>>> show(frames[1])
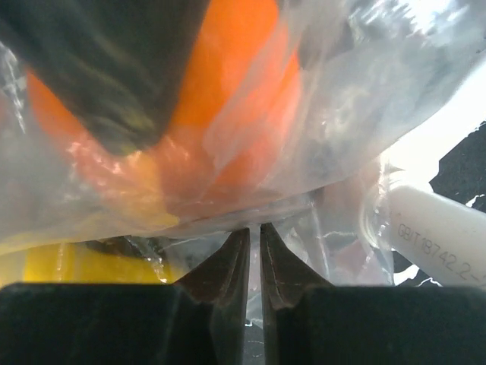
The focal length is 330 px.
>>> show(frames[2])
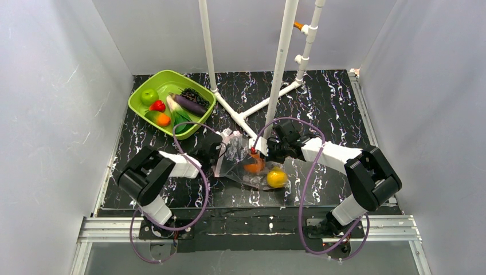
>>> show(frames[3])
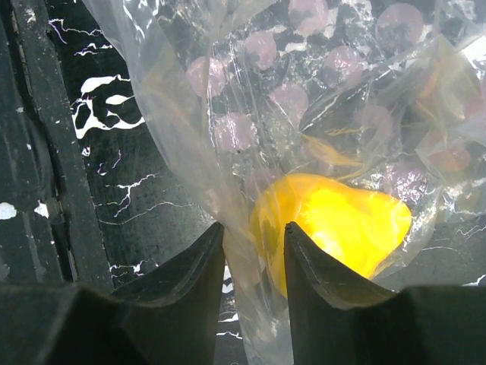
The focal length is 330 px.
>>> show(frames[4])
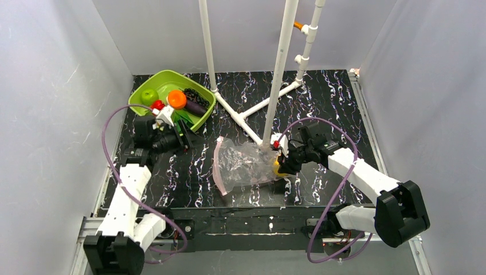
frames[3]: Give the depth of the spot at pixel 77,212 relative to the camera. approximately 24 centimetres
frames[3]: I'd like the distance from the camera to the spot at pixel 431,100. approximately 20 centimetres
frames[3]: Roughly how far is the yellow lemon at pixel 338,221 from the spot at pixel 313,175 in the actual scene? approximately 4 centimetres
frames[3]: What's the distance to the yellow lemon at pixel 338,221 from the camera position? approximately 17 centimetres
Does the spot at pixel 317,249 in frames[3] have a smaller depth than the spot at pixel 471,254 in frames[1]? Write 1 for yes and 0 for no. 0
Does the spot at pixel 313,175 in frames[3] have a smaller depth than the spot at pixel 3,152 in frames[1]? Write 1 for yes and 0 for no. 0
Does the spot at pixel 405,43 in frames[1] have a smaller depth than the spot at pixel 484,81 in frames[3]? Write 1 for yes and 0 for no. 1
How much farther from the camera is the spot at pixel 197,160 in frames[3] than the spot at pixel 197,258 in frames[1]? 5 centimetres
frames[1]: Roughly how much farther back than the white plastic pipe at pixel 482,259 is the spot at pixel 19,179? approximately 7 centimetres
